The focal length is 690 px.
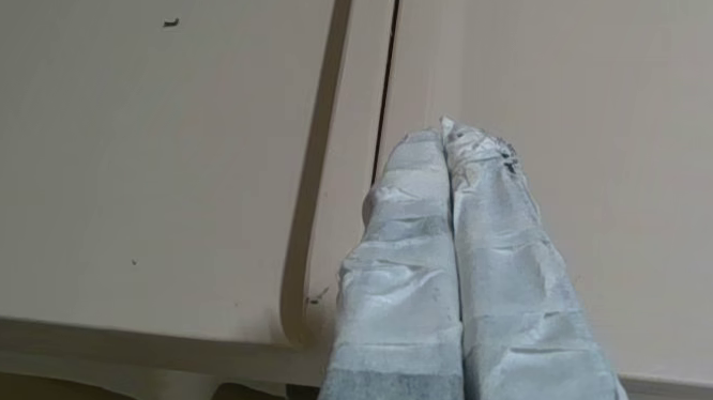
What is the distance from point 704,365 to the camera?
18.4cm

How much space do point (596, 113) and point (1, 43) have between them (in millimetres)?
213

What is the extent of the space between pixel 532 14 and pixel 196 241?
5.58 inches

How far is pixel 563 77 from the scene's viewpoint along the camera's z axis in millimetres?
229

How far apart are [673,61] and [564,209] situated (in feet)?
0.242

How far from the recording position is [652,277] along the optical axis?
19.6cm

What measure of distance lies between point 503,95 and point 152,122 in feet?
0.390

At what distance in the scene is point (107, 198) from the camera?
219 millimetres

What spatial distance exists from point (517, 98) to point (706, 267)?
79 mm

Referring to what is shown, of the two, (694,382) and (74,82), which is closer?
(694,382)

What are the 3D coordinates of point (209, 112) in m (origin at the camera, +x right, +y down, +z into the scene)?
(-0.050, -0.030, 0.232)

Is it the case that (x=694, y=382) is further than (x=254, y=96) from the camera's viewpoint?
No

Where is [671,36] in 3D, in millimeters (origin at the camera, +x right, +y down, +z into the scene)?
(113, -59, 236)

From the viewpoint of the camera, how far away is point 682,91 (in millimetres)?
225

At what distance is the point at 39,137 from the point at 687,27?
23.0cm

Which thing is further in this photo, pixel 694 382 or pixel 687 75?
pixel 687 75

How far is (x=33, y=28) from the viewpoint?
0.829 feet

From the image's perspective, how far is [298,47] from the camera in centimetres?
24.2

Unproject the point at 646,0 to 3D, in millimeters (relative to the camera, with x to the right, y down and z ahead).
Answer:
(107, -74, 243)

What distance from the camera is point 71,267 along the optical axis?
0.210 meters

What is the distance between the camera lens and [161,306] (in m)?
0.203
